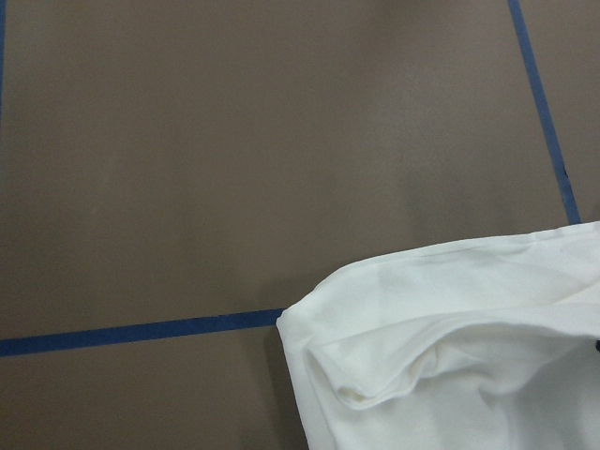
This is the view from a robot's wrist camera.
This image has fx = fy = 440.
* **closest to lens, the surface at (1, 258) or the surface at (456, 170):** The surface at (1, 258)
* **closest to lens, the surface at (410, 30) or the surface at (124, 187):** The surface at (124, 187)
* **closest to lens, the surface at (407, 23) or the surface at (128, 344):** The surface at (128, 344)
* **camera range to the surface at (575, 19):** 0.363 m
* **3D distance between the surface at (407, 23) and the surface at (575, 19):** 0.148 m
